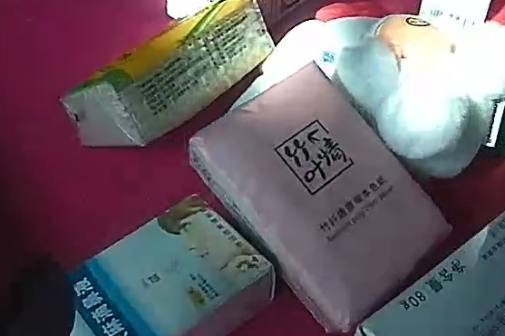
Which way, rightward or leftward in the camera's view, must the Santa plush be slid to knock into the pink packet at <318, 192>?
leftward
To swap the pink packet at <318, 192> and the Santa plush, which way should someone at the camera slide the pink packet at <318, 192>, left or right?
right
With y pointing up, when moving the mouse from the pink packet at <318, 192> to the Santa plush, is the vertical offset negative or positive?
positive
